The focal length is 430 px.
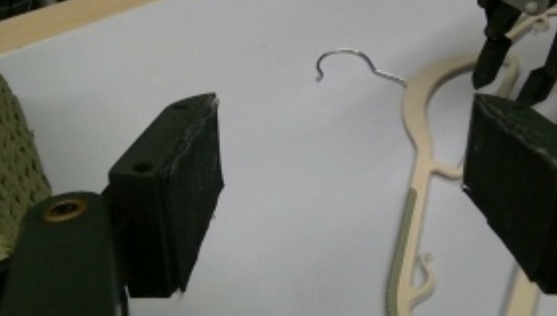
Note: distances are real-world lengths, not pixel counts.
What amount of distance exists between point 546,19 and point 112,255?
47.0cm

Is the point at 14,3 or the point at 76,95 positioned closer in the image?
the point at 76,95

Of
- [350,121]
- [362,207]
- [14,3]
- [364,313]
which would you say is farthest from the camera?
[14,3]

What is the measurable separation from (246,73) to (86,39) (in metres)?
0.163

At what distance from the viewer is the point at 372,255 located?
25.7 centimetres

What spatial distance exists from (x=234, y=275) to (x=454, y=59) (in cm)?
26.1

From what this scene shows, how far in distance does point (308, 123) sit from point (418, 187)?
95 mm

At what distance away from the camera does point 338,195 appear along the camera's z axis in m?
0.286

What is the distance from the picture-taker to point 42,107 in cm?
35.6

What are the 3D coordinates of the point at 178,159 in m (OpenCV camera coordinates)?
(-0.018, 0.000, 0.080)

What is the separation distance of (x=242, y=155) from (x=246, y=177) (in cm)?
2.1

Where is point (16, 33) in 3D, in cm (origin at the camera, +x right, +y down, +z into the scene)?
(-26.9, -13.0, 46.2)

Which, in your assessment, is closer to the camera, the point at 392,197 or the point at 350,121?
the point at 392,197

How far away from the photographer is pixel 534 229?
7.7cm

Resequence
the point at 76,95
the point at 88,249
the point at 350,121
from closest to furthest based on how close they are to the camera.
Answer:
the point at 88,249, the point at 350,121, the point at 76,95

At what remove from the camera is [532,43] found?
0.383 m

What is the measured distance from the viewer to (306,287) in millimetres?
247

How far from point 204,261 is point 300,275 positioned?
5.7 cm

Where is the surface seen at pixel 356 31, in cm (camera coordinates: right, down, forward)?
(7.5, -12.2, 40.5)

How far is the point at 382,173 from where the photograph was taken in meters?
0.295

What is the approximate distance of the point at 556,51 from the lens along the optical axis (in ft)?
0.853

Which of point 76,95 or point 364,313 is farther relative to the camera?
point 76,95

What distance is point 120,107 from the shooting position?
35.1 cm
